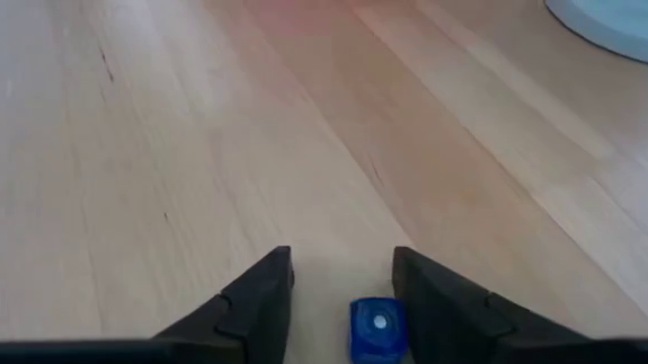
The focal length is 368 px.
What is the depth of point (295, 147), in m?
0.132
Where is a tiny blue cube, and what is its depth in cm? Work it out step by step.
Location: (378, 331)
Endpoints: (350, 333), (407, 333)
Span in the image = 407 - 350 = 57 px
Real span ~ 1.4 cm
Depth = focal length * real span / span in the image = 368 * 1.4 / 57 = 9.0 cm
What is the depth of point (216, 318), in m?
0.064
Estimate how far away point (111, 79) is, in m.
0.149
